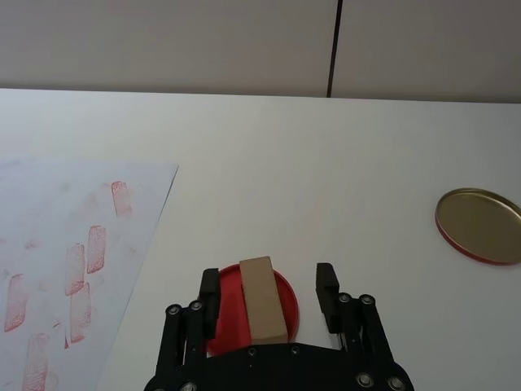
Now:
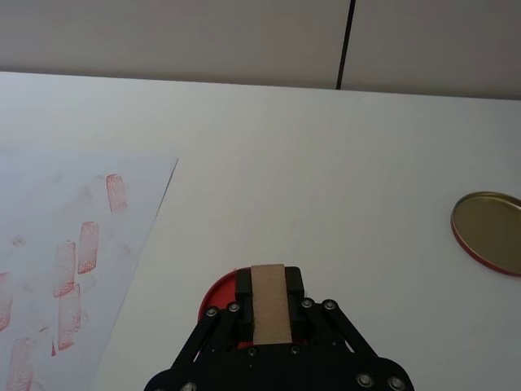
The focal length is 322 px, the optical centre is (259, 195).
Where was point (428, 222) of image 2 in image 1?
[414, 218]
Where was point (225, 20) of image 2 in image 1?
[220, 36]
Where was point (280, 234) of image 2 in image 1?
[275, 232]
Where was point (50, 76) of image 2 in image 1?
[55, 91]
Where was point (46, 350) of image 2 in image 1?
[60, 344]
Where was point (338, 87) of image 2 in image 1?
[328, 95]
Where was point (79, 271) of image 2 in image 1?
[88, 271]
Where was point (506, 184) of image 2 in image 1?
[487, 181]
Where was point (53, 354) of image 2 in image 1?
[66, 347]
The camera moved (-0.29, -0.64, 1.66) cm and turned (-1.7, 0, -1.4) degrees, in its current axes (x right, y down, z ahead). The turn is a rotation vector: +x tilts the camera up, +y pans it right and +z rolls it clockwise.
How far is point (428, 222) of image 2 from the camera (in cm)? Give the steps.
Match in image 1: (414, 218)
Lens distortion: small
Without the rotation = (414, 218) rotated by (1.7, 0, 1.4) degrees = (413, 212)
Shift in x = 413 − 428 = -15 px
Pixels from centre = 413 − 259 = 154 px
Depth = (focal length × move right − pixels from centre × move ahead) ÷ shift = (322 × (-0.29) − 154 × 1.66) ÷ (-15) = (-93.38 − 255.64) ÷ (-15) = -349.02 ÷ (-15) = 23.3 cm
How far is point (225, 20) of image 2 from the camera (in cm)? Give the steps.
Match in image 1: (220, 36)
Lens distortion: small
Without the rotation = (220, 36) rotated by (1.7, 0, 1.4) degrees = (223, 23)
Shift in y = 23 − 20 = 3 px, too small to triangulate
Depth by eye ≈ 30.1 cm
